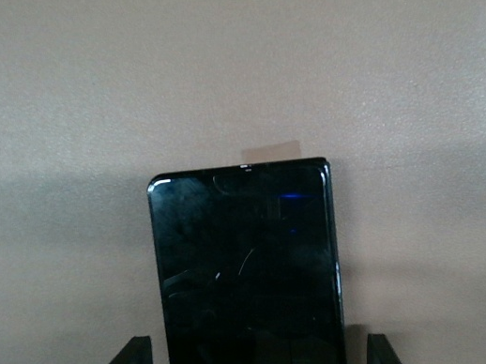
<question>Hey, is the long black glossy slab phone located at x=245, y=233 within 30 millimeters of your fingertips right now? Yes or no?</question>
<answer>no</answer>
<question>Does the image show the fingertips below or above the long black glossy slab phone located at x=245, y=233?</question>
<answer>below</answer>
